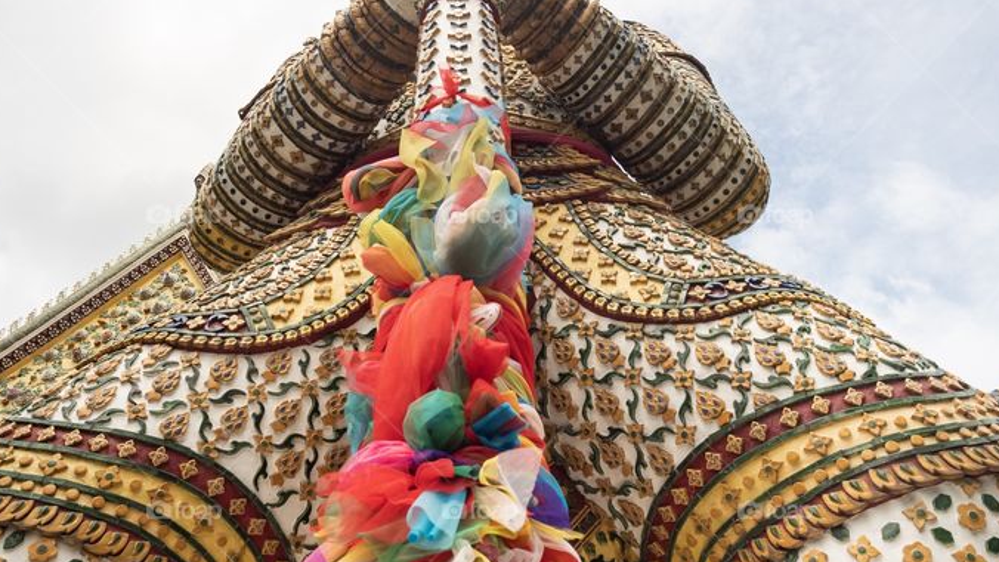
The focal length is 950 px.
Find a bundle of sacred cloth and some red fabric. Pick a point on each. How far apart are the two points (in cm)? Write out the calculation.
Bundle of sacred cloth: at (436, 478), depth ~ 184.5 cm
Red fabric: at (416, 349), depth ~ 204.1 cm
Offset across the image ~ 23.9 cm
Depth offset = 204.1 - 184.5 = 19.6 cm
Total distance = sqrt(offset across the image**2 + depth offset**2) = sqrt(23.9**2 + 19.6**2) = 30.9 cm
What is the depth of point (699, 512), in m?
2.547
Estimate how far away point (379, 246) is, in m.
2.471
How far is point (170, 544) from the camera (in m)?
2.459
